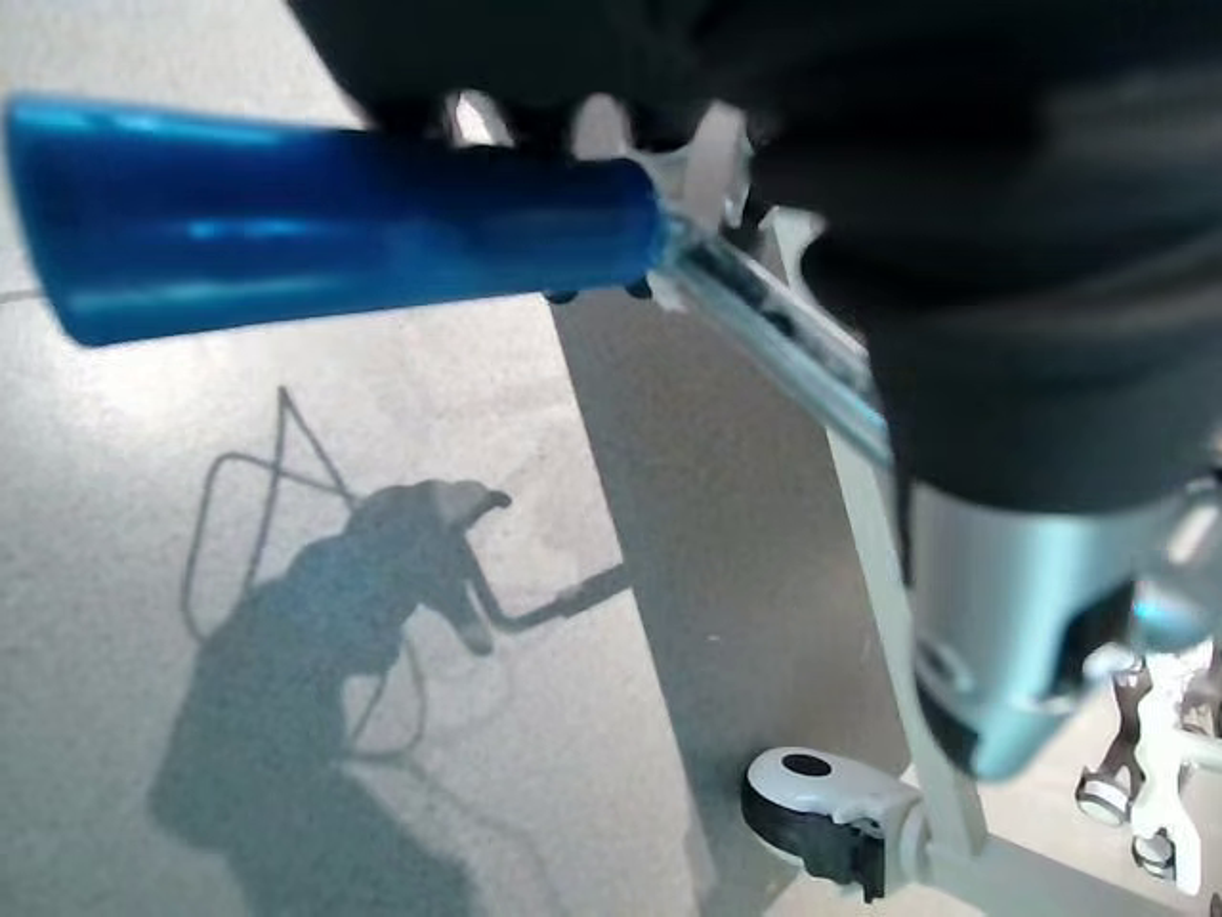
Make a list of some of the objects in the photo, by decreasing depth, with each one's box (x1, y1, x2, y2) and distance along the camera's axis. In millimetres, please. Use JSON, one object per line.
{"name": "white caster wheel", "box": [1132, 831, 1176, 881], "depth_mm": 993}
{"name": "white caster wheel", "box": [1075, 770, 1130, 827], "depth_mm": 908}
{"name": "white caster wheel", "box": [741, 747, 918, 904], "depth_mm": 457}
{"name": "white metal frame", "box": [773, 212, 1182, 917], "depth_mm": 427}

